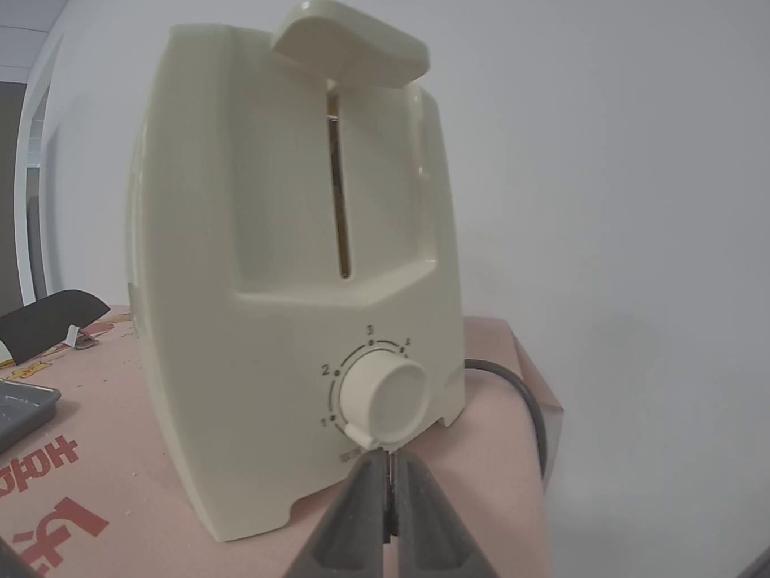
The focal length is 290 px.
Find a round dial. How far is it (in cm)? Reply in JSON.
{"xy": [384, 390], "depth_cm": 8.6}
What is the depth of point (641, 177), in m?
0.23
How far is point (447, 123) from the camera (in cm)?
29.5
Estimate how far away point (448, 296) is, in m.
0.13
